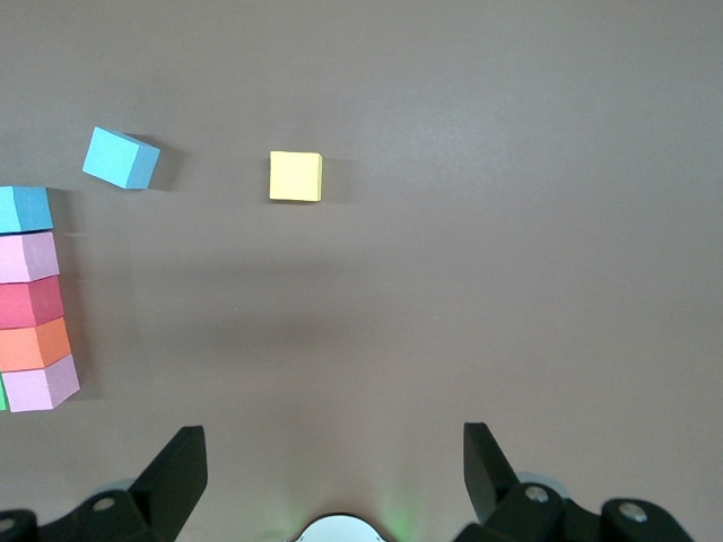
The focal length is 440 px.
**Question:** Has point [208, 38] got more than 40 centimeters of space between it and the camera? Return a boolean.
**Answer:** True

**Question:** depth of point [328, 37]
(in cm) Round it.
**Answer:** 58

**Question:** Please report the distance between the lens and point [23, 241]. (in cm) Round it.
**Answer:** 58

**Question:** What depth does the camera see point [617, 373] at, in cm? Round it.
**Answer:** 67

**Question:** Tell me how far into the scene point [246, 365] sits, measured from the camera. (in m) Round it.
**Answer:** 0.67

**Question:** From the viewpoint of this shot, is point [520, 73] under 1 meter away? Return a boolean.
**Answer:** True

